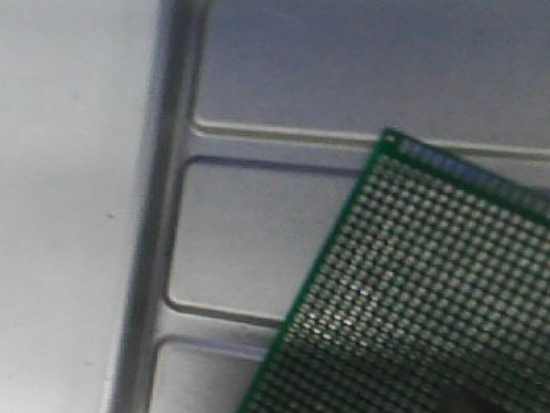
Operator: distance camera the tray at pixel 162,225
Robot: The distance from the camera to the tray at pixel 162,225 is 18.5 centimetres.
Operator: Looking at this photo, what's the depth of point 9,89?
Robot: Measured from the camera, point 9,89 is 20.4 centimetres away.
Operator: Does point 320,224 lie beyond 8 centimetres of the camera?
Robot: yes
